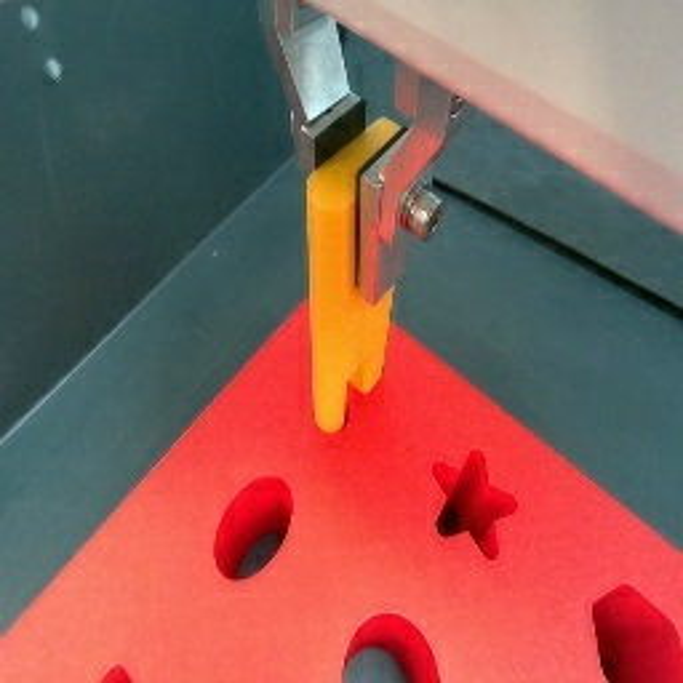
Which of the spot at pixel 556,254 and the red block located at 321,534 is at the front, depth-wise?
red block located at 321,534

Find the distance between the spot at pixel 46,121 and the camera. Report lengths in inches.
8.8

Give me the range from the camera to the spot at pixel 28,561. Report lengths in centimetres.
20.7

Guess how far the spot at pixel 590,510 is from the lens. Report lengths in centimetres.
18.0

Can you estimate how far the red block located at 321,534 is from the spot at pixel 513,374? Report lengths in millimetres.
168

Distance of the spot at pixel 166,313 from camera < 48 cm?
Yes

